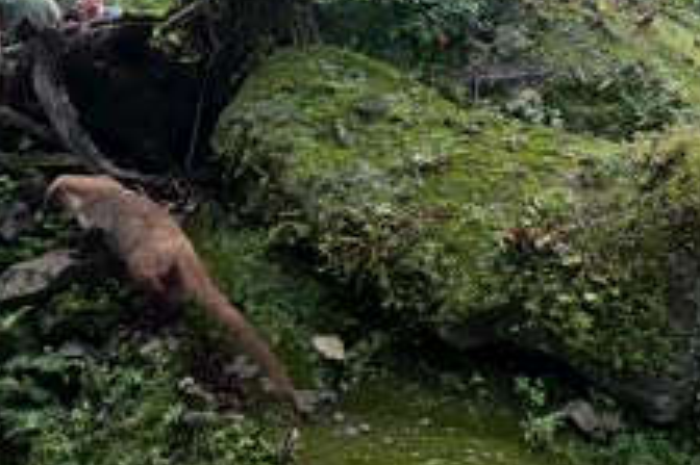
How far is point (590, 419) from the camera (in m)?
4.766
